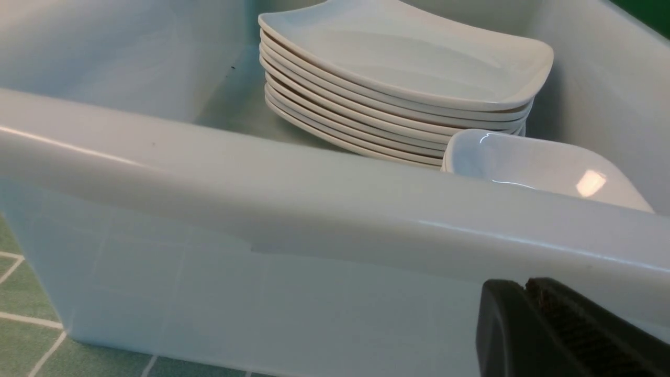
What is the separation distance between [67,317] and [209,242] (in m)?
0.114

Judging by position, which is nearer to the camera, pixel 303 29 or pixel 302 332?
pixel 302 332

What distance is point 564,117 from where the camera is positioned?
17.40 inches

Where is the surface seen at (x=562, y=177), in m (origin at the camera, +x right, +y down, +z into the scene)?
(0.154, -0.012, 0.324)

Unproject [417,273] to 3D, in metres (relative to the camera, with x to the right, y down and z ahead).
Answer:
(0.026, 0.026, 0.153)

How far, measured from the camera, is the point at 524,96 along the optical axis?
36.9 cm

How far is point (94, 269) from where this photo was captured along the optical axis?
0.634 ft

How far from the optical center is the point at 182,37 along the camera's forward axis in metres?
0.381

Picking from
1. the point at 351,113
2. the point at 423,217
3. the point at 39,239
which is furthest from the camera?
the point at 351,113

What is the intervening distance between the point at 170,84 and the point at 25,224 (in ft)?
0.713

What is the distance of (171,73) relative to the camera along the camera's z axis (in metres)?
0.368

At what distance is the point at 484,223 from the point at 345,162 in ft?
0.153

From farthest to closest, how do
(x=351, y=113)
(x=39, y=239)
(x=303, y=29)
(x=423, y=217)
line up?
(x=303, y=29), (x=351, y=113), (x=39, y=239), (x=423, y=217)

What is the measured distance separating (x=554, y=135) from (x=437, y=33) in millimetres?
160

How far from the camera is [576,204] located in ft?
0.496

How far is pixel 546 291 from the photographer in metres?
0.106

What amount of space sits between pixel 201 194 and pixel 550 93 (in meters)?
0.433

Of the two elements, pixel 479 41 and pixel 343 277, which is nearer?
pixel 343 277

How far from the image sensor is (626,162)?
34.5cm

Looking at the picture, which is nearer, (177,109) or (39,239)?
(39,239)

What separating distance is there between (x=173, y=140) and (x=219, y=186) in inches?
0.90

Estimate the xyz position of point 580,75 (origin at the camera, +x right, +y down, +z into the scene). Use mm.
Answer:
(222, -109, 434)

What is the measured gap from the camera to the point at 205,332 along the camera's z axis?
0.710 feet
